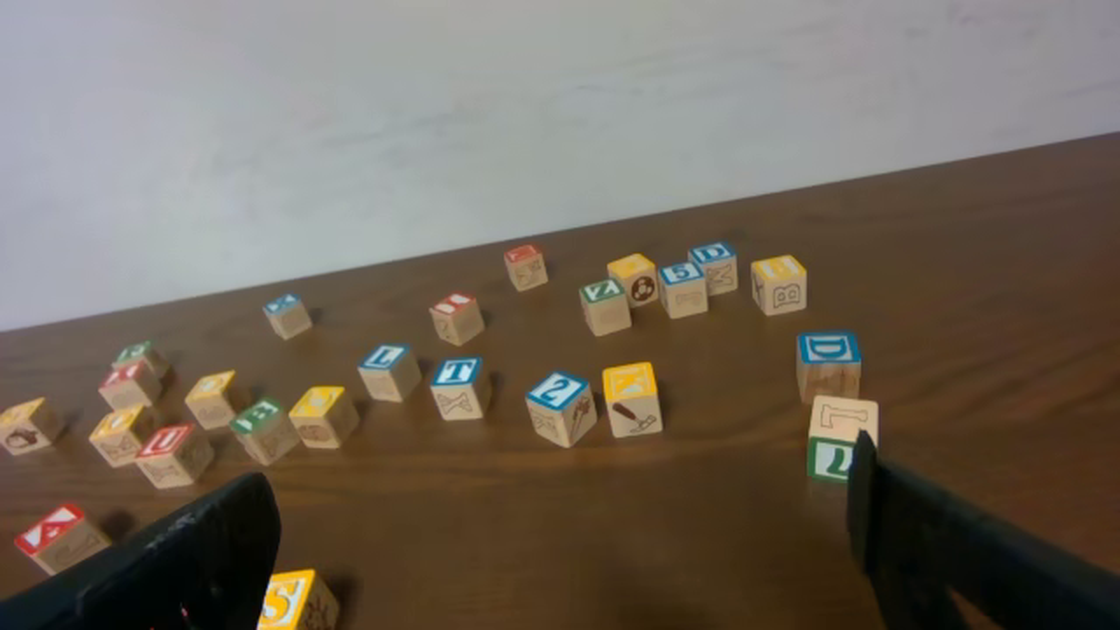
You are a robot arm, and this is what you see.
**Calculate the distance from the green-faced cube near x=263, y=427 to the yellow-faced cube near x=779, y=277.**
0.369 metres

**Find the depth of the green-faced cube near x=263, y=427.**
0.378 metres

**How wide must the gripper open to fit around the yellow-faced cube near x=779, y=277?**
0.037 metres

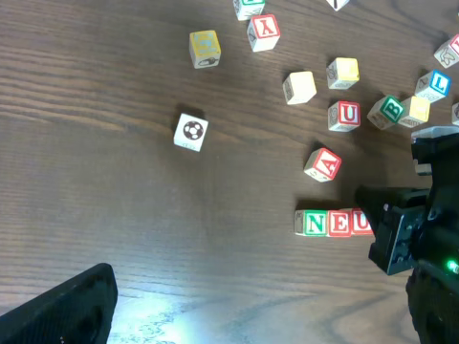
**Calculate the distance from the red-faced cube near x=324, y=162 to the green-faced cube near x=385, y=114.**
0.113 metres

**Find the depth of the yellow-faced cube near x=205, y=48.**
0.355 metres

**How wide must the gripper open to fit around the green-faced cube near x=385, y=114?**
0.042 metres

